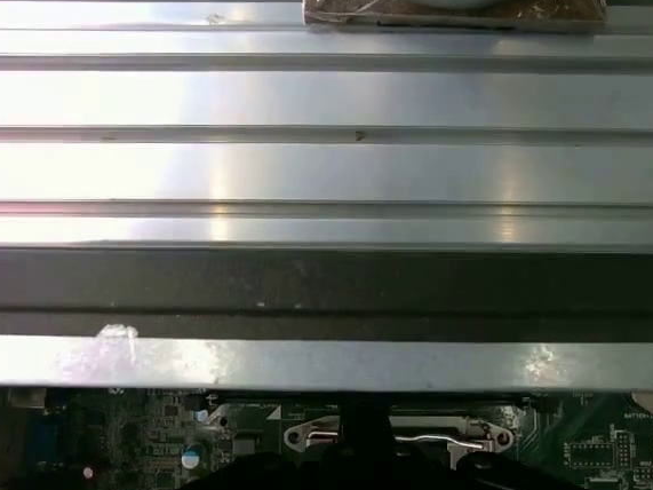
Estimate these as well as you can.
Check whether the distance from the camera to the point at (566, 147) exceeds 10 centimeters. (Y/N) Y
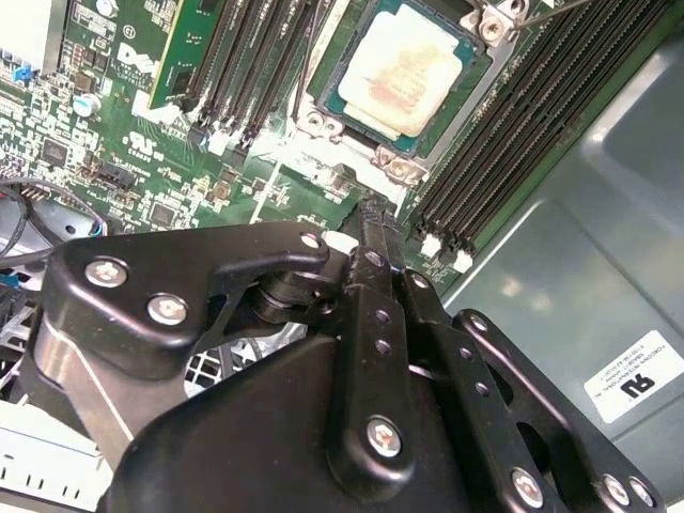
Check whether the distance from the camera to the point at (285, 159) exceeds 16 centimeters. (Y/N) Y
